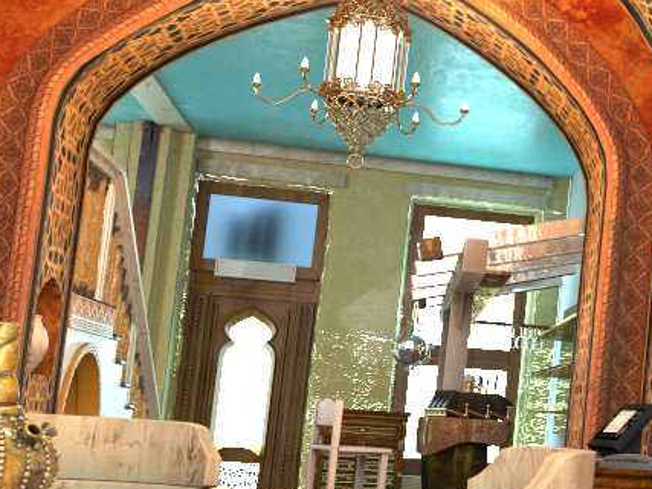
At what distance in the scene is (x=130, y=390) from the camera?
1354cm

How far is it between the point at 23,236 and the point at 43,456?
22.6 ft

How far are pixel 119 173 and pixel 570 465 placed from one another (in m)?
9.70

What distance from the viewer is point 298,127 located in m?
16.1

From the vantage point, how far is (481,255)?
10134 mm

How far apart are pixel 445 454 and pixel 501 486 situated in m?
7.75

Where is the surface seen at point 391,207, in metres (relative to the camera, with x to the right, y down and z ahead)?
(0.78, -0.48, 17.21)

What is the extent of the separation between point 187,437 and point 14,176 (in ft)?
19.7

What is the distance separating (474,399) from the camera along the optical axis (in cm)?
1066

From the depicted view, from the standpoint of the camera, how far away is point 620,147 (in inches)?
364

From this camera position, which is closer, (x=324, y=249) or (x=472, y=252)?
(x=472, y=252)

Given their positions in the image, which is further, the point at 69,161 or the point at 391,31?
the point at 69,161

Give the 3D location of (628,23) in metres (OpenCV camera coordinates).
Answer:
(2.05, -1.62, 9.43)

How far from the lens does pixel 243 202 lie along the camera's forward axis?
17467 millimetres

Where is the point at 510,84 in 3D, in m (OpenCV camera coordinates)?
(1.65, -1.54, 12.79)

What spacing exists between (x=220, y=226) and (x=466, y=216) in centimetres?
291

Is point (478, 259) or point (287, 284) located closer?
point (478, 259)

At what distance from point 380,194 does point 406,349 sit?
12.4 ft

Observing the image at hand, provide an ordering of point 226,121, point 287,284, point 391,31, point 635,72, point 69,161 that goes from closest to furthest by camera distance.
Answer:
point 391,31 < point 635,72 < point 69,161 < point 226,121 < point 287,284

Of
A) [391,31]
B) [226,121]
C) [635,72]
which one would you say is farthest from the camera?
[226,121]

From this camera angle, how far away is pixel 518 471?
2.90m

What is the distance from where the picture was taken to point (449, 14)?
1011 cm

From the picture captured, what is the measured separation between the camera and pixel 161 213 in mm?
16745
